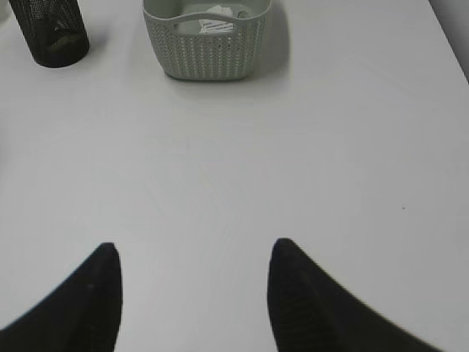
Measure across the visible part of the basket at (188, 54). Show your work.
True size ~ 13.0 cm
Opposite edges: (151, 40), (263, 40)
Apparent size = 263 - 151 = 112 px
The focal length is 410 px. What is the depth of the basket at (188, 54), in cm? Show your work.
Distance from the camera = focal length * true size / apparent size = 410 * 13.0 / 112 = 47.6 cm
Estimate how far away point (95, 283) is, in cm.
9.3
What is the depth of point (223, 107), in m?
0.49
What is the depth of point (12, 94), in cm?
52.5
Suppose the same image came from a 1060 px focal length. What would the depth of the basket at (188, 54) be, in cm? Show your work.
Distance from the camera = focal length * true size / apparent size = 1060 * 13.0 / 112 = 123.0 cm
